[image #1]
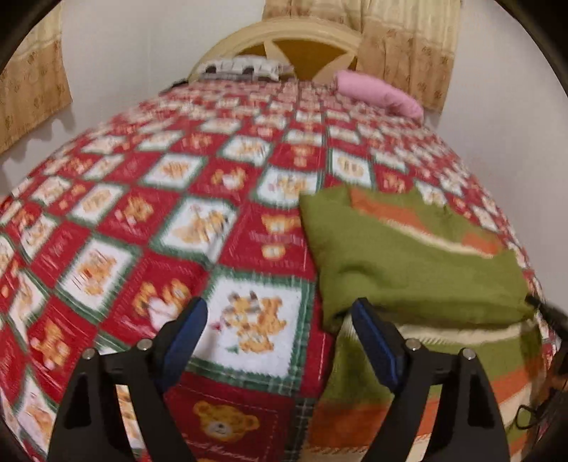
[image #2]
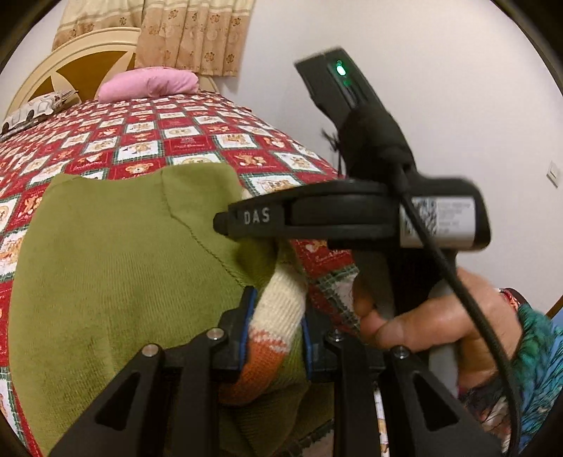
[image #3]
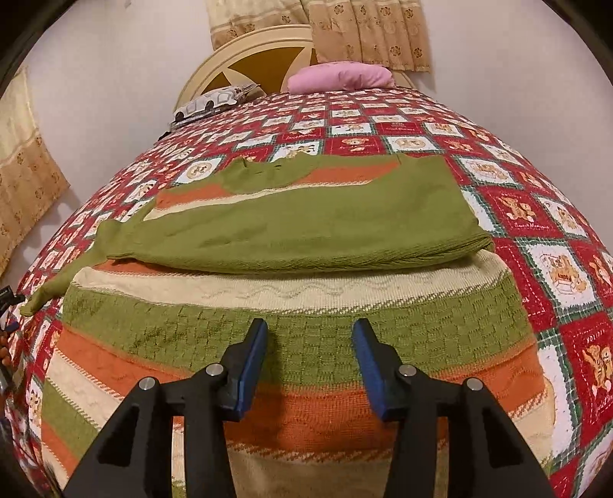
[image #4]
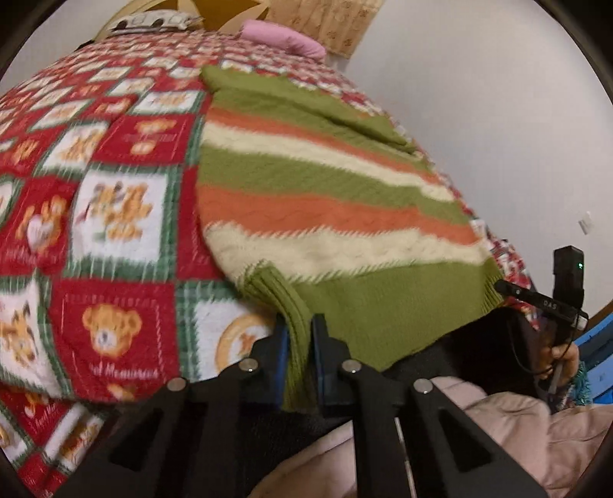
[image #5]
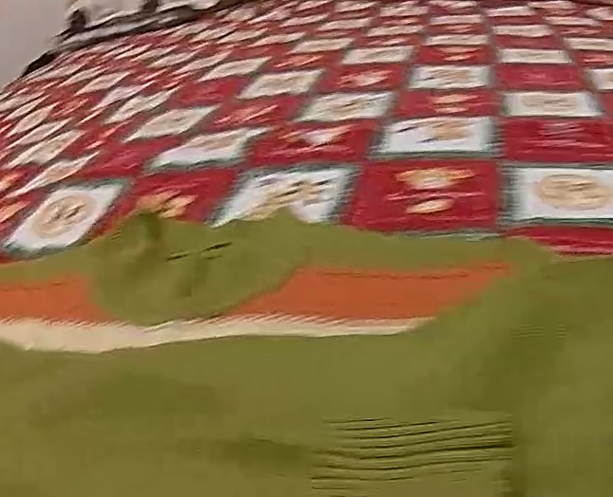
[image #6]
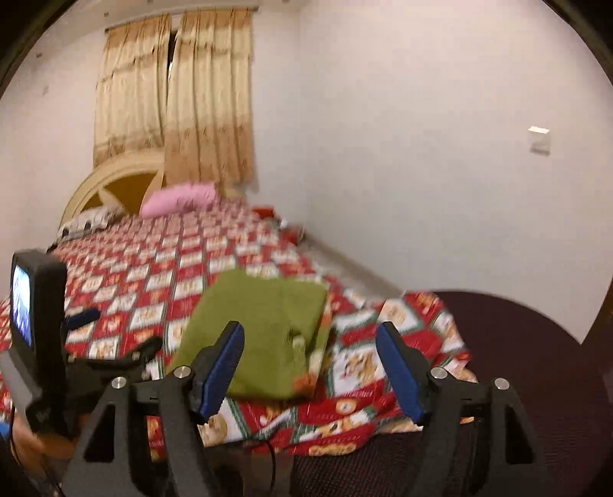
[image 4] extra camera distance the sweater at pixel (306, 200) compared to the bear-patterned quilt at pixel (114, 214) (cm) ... 6.8
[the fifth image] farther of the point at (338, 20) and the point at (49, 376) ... point at (338, 20)
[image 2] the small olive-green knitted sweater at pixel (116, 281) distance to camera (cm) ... 10.2
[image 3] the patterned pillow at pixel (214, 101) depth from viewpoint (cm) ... 111.6
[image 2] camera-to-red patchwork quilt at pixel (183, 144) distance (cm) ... 34.2
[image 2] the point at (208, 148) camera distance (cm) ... 35.0
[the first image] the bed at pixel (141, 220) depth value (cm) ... 22.1
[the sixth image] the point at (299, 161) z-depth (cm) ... 221.5
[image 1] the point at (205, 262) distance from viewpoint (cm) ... 19.5
